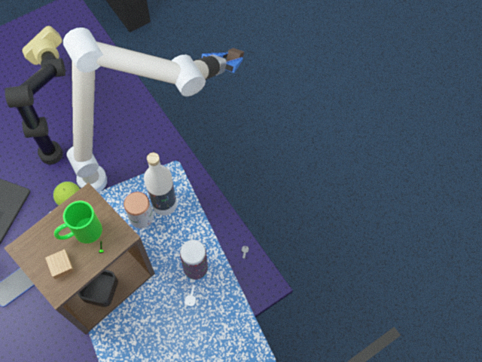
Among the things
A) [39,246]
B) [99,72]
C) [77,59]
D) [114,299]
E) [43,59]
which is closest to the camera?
[77,59]

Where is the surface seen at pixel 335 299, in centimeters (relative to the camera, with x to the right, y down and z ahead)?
(42.2, 52.6, 256.6)

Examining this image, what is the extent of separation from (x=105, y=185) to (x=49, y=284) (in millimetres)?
494

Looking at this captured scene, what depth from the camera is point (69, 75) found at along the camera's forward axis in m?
1.947

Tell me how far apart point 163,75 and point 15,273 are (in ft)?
2.477

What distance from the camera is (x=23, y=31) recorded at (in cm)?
202.2

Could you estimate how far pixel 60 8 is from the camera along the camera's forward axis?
2069 millimetres

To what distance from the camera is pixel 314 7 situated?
3.282m

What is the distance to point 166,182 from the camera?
1.562m

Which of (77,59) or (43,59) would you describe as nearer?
(77,59)

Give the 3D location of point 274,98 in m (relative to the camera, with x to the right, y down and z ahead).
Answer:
(0.176, -0.432, 3.014)

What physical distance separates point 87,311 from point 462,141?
2.124m

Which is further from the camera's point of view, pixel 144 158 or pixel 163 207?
pixel 144 158

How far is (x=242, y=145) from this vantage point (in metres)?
2.889

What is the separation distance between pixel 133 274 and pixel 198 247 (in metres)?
0.237

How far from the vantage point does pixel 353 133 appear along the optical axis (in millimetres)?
2934

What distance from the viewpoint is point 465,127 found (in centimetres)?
296.0
